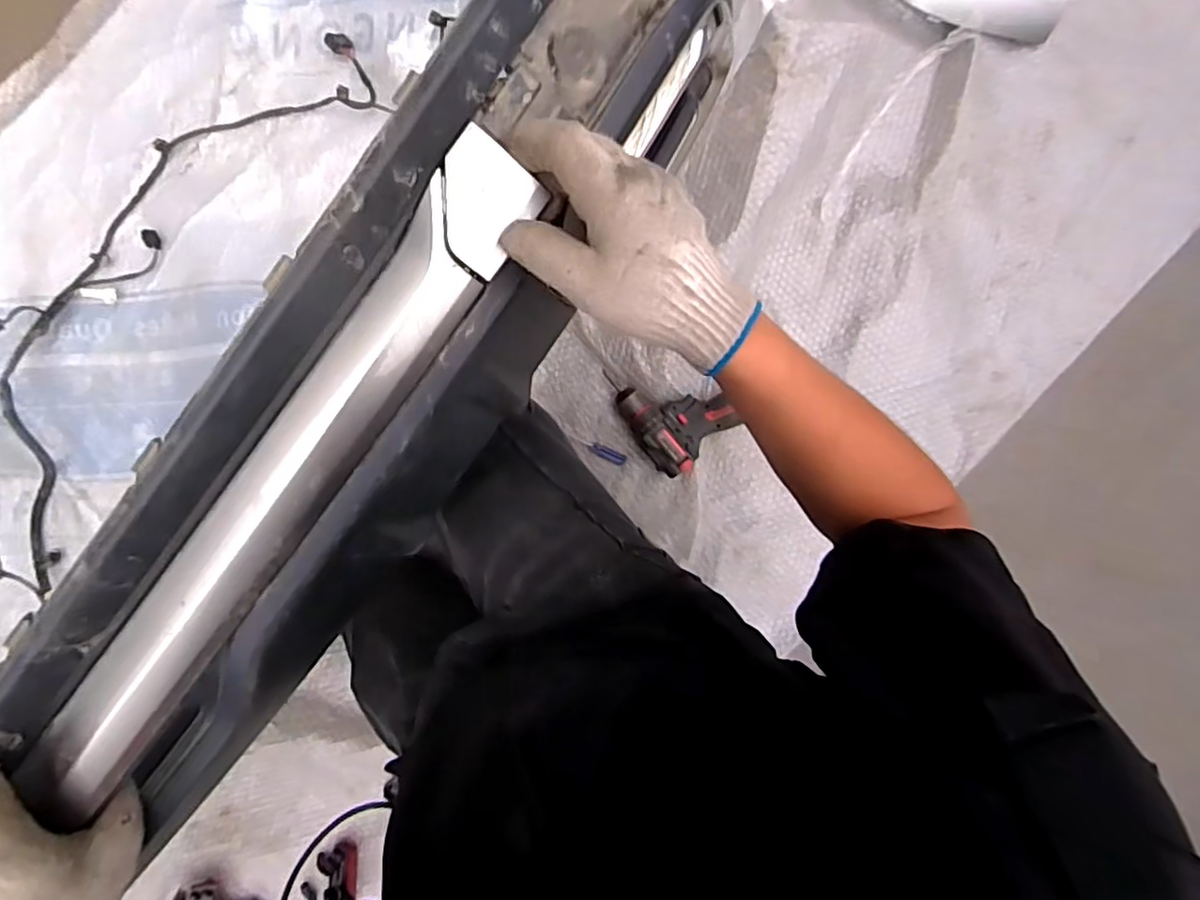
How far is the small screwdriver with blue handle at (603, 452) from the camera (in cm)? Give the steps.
Edges: (585, 444), (626, 462)
True span ~ 6.3 cm
Span in pixels = sqrt((626 - 585)**2 + (462 - 444)**2) = 45 px
Focal length ~ 600 px
Distance from the camera = focal length * true span / span in pixels = 600 * 6.3 / 45 = 84.0 cm
